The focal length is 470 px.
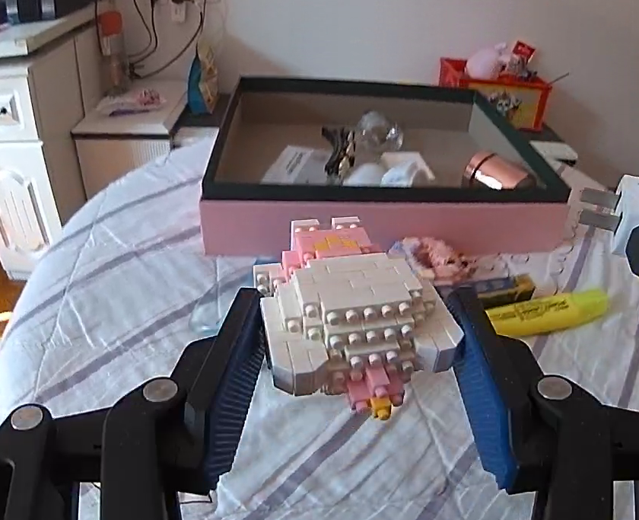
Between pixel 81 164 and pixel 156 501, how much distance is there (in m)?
1.353

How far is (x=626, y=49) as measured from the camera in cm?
138.4

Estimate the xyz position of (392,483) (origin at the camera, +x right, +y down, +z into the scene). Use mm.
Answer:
(33, 110, 209)

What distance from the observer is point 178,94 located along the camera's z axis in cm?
131.7

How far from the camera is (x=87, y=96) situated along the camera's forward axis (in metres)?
1.194

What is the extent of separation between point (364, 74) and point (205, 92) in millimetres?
531

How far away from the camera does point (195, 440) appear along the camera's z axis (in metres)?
0.075

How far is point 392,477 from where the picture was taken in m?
0.211

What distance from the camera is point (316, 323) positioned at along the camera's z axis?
9.9cm

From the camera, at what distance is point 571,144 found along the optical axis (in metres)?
1.640

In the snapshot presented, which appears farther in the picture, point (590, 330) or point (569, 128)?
point (569, 128)

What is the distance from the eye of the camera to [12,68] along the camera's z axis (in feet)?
2.814

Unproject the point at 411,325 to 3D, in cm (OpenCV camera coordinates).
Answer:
(2.0, 1.4, 10.0)

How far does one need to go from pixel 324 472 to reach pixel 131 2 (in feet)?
4.937

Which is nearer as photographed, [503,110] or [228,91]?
[503,110]

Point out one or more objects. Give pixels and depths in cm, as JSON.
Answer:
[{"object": "yellow highlighter", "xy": [553, 314], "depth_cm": 28.5}, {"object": "bed", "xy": [348, 500], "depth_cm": 20.2}]

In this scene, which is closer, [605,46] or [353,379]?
[353,379]

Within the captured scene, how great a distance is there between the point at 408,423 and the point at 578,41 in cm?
168.2
